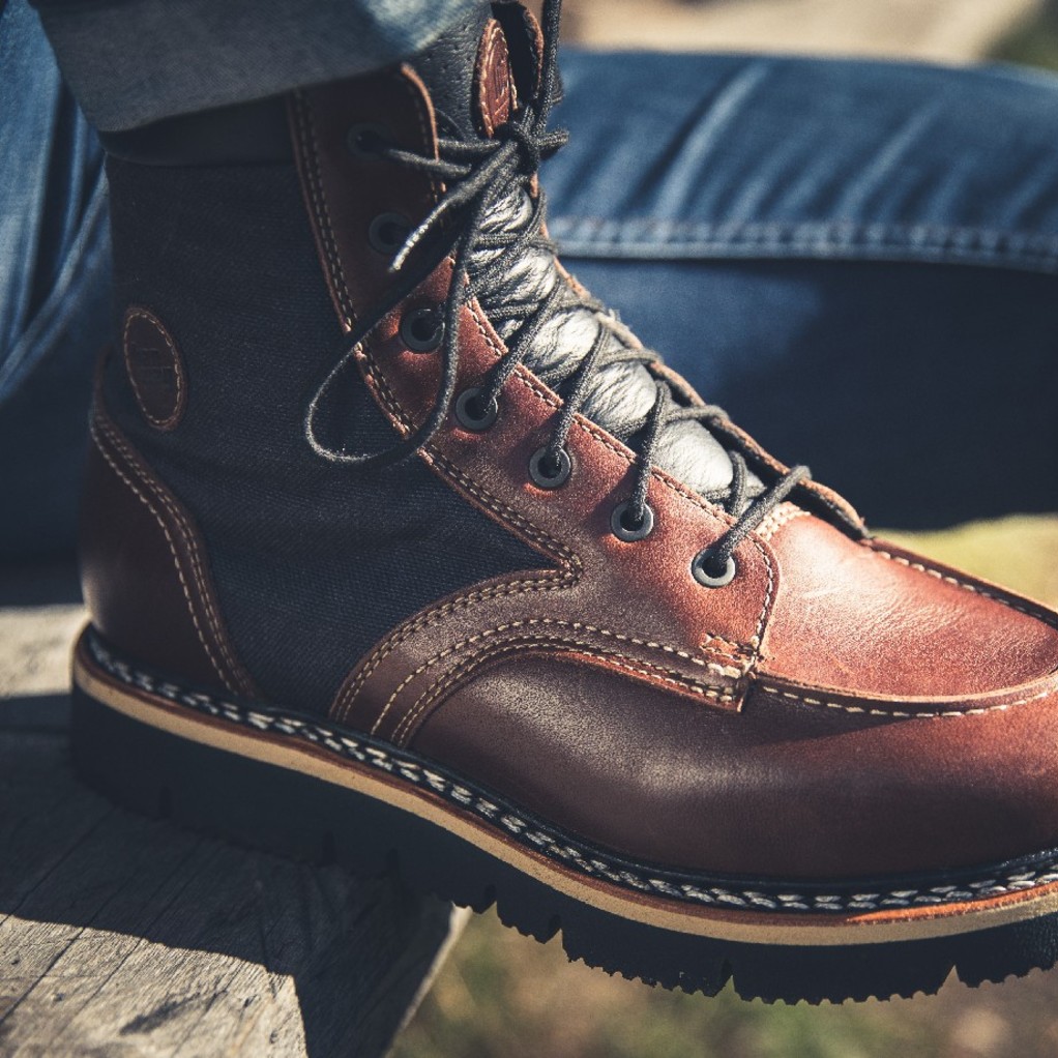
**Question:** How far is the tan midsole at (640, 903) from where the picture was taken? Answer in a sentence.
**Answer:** The camera sees the tan midsole at (640, 903) at a depth of 0.462 m.

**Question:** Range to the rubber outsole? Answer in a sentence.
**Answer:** The z-distance from the camera to the rubber outsole is 0.468 m.

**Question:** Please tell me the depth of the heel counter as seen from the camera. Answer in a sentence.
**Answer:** Relative to the camera, the heel counter sits at a depth of 0.500 m.

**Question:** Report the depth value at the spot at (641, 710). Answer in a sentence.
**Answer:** In camera coordinates, the spot at (641, 710) has a depth of 0.460 m.

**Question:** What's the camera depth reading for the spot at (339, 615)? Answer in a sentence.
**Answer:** The spot at (339, 615) appears at a camera distance of 0.485 m.

